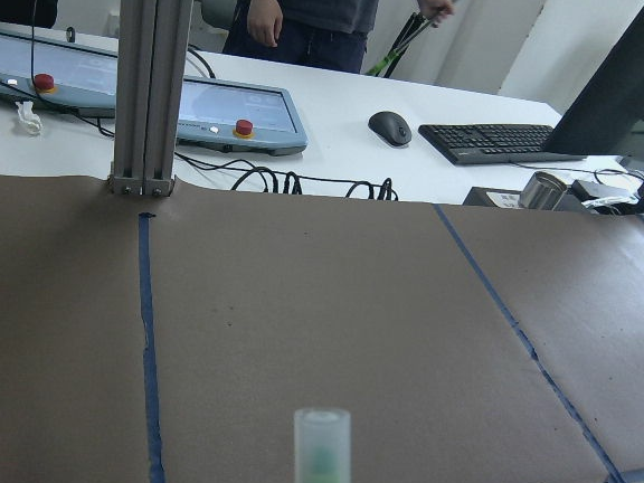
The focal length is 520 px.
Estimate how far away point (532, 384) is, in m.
0.52
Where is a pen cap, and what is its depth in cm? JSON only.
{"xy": [322, 429], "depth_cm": 15.1}
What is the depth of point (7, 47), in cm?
93.3
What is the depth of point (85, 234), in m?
0.52
